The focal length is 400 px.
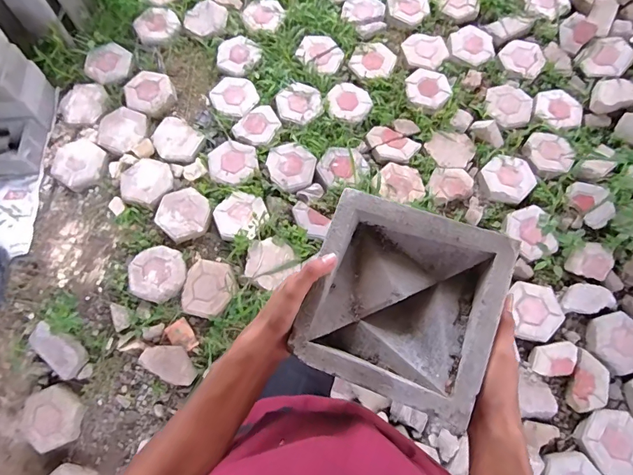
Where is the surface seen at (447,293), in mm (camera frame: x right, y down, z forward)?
(148, 63, 456)

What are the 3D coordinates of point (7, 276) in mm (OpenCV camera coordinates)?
(-1158, 145, 1511)

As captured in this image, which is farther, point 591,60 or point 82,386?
point 591,60

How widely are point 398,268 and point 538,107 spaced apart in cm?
161.7

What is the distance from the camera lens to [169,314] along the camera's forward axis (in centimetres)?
145.4

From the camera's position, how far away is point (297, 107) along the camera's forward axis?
5.719 ft

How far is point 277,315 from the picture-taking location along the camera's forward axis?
434mm

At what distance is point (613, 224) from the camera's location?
1501mm

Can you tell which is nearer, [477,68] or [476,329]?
[476,329]

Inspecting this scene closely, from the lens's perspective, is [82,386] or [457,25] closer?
[82,386]

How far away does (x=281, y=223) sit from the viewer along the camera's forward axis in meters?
1.570

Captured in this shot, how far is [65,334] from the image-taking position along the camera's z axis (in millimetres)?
1389

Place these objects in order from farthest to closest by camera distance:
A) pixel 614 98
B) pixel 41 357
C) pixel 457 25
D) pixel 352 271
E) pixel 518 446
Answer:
pixel 457 25 → pixel 614 98 → pixel 41 357 → pixel 352 271 → pixel 518 446

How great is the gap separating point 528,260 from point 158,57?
1.799 m

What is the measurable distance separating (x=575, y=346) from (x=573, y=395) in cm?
16.7

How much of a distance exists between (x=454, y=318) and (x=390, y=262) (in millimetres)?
92

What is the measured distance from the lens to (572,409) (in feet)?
4.585

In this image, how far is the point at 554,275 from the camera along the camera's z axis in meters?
1.527

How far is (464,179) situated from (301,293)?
1.335 metres

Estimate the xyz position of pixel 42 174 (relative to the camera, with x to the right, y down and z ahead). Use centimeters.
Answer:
(-110.9, -25.3, 163.1)

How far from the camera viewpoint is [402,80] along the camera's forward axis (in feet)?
5.810

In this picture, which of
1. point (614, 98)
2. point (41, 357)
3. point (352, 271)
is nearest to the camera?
point (352, 271)

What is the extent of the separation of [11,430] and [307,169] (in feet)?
4.682
